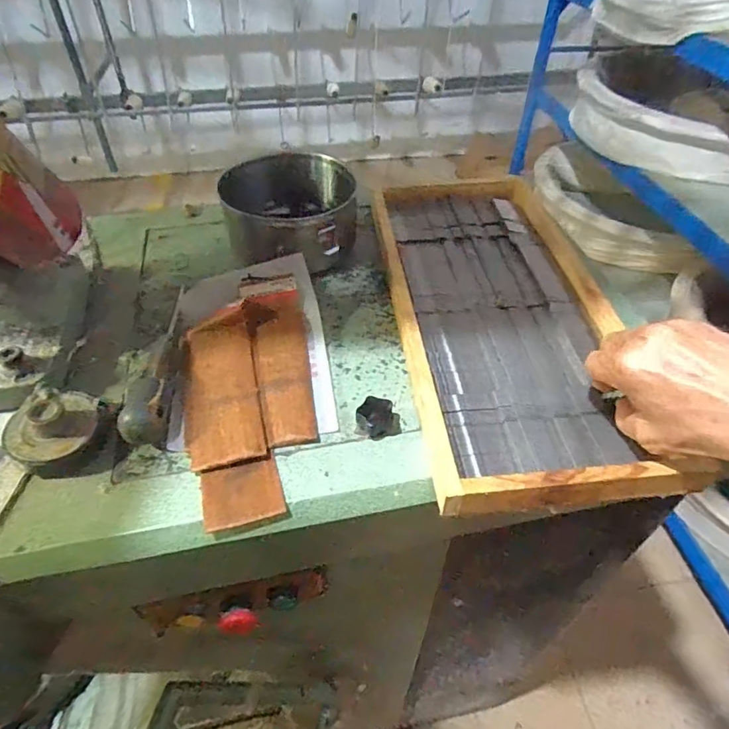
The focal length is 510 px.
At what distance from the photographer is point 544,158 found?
7.278 ft

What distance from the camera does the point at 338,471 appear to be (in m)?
0.39

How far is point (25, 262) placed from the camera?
40.7cm

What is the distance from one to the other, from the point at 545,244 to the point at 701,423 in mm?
325

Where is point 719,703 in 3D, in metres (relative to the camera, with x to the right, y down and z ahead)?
(1.017, 0.971, 1.461)

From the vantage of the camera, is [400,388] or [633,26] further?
[633,26]

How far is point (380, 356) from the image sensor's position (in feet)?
1.55

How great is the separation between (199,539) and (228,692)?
0.948 feet

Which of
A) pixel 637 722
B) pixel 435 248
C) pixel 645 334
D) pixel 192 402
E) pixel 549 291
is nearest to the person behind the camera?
pixel 645 334

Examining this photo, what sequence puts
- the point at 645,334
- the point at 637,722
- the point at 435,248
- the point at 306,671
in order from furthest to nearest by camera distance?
the point at 637,722
the point at 306,671
the point at 435,248
the point at 645,334

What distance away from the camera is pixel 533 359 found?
45.6cm

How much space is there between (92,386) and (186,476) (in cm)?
13.1

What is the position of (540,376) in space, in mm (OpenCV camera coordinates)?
(152, 11, 441)

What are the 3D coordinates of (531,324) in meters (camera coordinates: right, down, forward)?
(0.160, -0.038, 0.489)

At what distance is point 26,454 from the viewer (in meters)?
0.37

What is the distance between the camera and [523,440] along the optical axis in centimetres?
39.2

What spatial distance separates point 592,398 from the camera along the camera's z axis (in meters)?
0.41

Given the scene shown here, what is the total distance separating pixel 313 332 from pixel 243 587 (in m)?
0.25

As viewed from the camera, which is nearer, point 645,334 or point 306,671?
point 645,334

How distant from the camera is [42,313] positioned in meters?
0.44

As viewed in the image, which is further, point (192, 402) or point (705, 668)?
point (705, 668)

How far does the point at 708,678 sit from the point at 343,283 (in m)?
1.73

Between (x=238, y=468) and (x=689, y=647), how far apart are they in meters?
1.78
